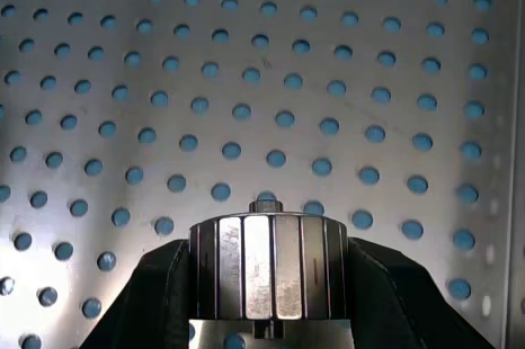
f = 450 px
Question: How far should the jaws open to grab the metal roller at (269, 267)? Answer in cm.
Answer: approximately 3.2 cm

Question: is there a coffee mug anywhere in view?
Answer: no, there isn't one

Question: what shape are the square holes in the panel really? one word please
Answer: round

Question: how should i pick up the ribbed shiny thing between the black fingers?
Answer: grip it firmly on both sides so its smooth surface doesn't slip.

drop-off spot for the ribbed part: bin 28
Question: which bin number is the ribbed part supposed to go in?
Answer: it's supposed to go in bin 28.

Question: Compute the depth of the metal roller at (269, 267) in camera coordinates. Answer in cm.
Answer: approximately 8.9 cm

